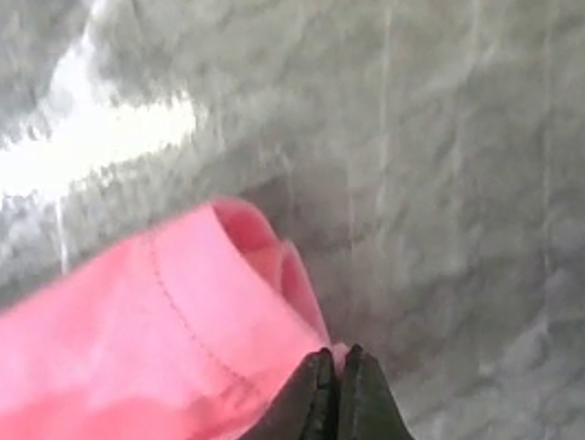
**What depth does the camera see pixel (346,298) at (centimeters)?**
Depth: 17.8cm.

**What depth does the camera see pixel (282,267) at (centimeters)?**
Depth: 17.5cm.

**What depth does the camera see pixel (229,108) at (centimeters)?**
Depth: 17.5cm.

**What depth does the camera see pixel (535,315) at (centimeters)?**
Depth: 17.4cm.

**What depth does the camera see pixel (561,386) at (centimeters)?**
Depth: 17.5cm.

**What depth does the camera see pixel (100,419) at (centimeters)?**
Depth: 18.2cm.

